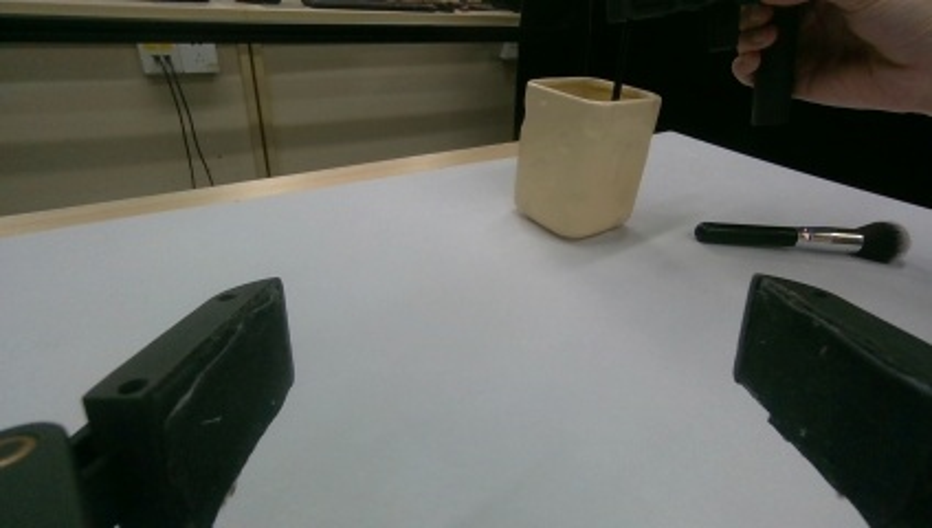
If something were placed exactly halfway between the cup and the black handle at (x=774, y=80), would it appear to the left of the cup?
No.
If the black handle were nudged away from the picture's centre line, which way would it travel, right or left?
Right.
